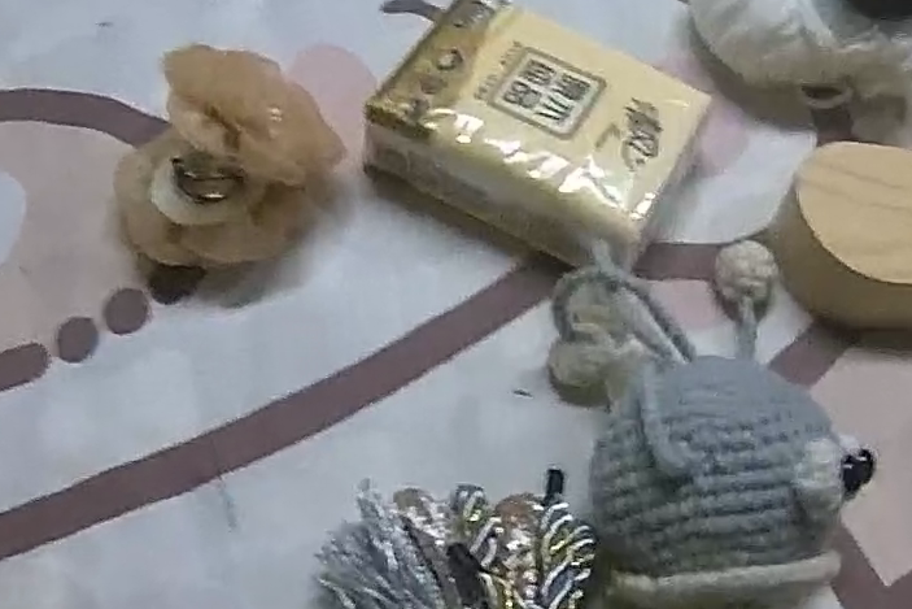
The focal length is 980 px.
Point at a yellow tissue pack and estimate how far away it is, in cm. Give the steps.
Position in the image: (539, 129)
Edge pixels: (401, 63), (669, 199)
Apparent span = √((669 − 401)² + (199 − 63)²) = 301 px
Actual span ≈ 6.9 cm
Depth = focal length × actual span ÷ apparent span = 980 × 6.9 ÷ 301 = 22.5 cm
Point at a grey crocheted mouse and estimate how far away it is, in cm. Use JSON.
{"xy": [715, 487], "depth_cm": 16.7}
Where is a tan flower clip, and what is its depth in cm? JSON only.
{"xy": [223, 174], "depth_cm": 20.4}
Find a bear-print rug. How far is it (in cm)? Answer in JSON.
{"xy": [1, 435], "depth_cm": 20.2}
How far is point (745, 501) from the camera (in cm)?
16.7
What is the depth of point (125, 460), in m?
0.203
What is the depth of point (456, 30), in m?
0.219
